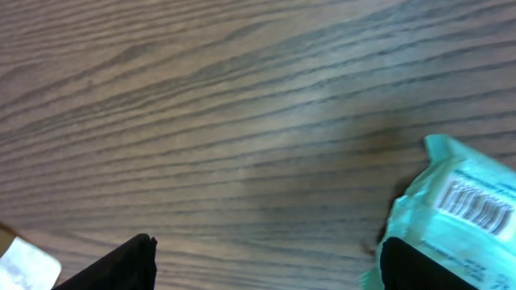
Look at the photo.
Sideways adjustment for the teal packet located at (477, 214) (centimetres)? 8.4 centimetres to the right, approximately.
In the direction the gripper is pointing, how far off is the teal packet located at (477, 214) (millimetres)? That'd be 25 millimetres.
